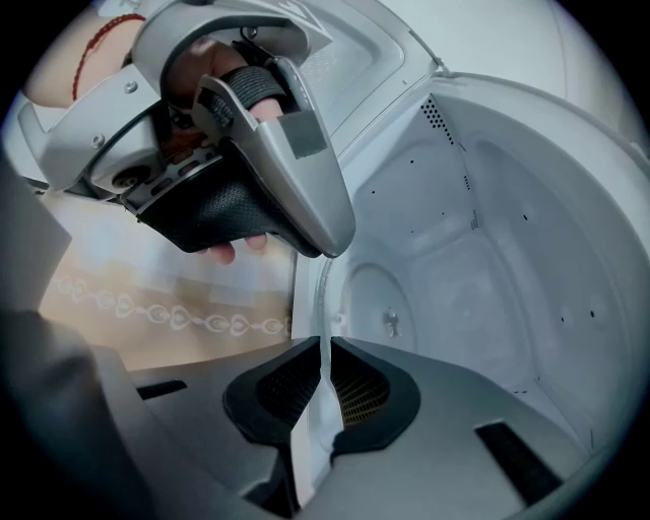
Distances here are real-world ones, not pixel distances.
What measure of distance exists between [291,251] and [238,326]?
4.07 inches

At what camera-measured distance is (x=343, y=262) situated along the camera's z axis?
7.24 inches

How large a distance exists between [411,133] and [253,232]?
171 millimetres

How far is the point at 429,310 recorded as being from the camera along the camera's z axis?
0.268 m

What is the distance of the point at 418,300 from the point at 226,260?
0.338m

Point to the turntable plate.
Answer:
(317,415)

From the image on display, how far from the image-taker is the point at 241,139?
6.1cm

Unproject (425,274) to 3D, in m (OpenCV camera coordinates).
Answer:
(0.216, 0.031, 0.298)

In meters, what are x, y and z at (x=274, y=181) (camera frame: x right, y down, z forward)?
(-0.026, -0.041, 0.073)

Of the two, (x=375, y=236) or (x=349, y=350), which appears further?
(x=375, y=236)

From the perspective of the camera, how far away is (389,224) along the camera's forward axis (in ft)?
0.818

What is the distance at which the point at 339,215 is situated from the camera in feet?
0.325

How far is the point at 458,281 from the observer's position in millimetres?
237

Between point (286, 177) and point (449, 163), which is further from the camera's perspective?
point (449, 163)

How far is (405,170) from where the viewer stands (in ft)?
0.528

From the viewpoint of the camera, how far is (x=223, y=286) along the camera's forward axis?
12.5 cm

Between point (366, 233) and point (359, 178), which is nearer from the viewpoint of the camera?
point (359, 178)

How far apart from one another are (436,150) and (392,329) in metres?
0.228
